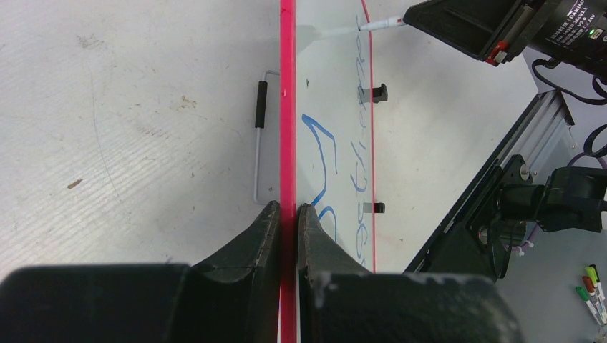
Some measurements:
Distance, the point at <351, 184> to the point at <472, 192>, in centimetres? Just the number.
35.8
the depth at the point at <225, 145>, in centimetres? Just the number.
33.0
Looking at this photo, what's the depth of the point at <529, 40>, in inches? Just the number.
9.9
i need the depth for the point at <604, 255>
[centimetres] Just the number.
73.2
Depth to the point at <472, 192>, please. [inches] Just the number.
20.4
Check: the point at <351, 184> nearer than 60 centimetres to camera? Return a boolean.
true
